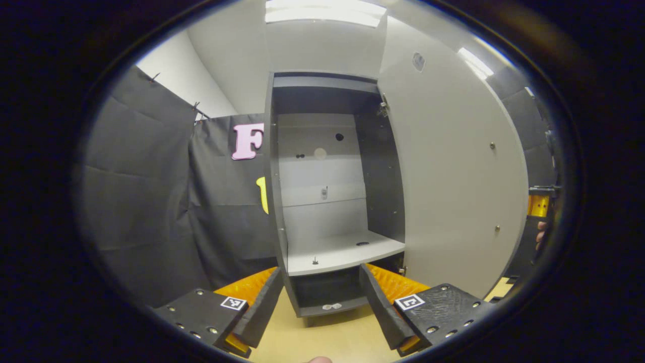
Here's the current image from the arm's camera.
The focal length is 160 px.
Question: What depth would a depth sensor at the camera report for the door seen at (453,176)? Tell me briefly.
Answer: Maybe 10.6 in.

Question: How far back from the lens is the surface at (350,290)? Tell me briefly.
Answer: 19.2 in, roughly.

Question: Which one is closer to the lens, the surface at (452,149) or the surface at (207,225), in this image? Answer in a sentence.
Answer: The surface at (452,149) is nearer.

Question: Distance from camera to the surface at (234,145) minus distance to the surface at (444,233): what is it? Answer in a sentence.
Answer: It's 31.1 in farther away.

Question: Guess how far the surface at (212,220) is from the lens. Tell me briefly.
Answer: Around 33.7 in.

Question: What's the depth to the surface at (249,273)? Tell me briefly.
Answer: Approximately 32.9 in.

